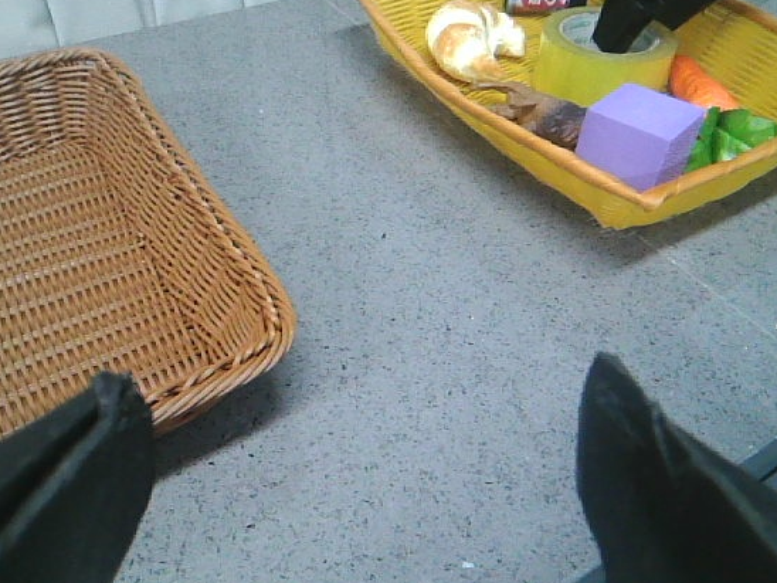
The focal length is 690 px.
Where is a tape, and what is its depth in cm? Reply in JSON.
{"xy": [576, 73], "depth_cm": 56.1}
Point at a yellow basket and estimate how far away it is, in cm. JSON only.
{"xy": [774, 65], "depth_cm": 57.4}
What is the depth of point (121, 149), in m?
0.482
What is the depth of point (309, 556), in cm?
31.8
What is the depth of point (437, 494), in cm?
34.1
